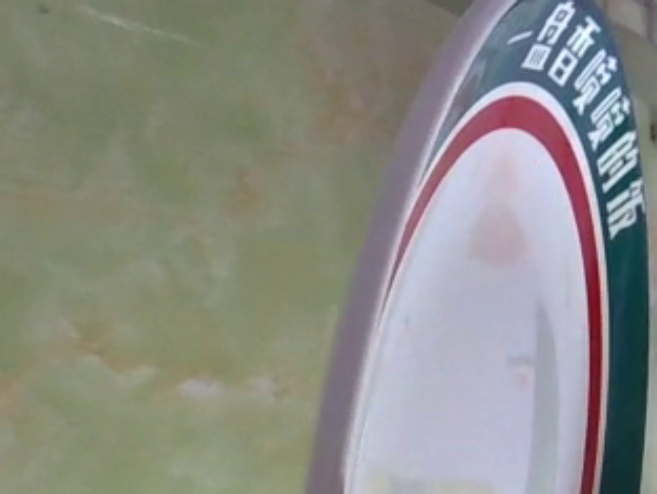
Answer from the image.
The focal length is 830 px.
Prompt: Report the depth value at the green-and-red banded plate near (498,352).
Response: 16.5 centimeters

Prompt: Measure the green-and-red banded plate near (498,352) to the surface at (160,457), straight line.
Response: 9.9 centimeters

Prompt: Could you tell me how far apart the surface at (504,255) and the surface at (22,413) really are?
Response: 11.5 centimeters

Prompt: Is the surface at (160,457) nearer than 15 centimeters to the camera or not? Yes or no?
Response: no

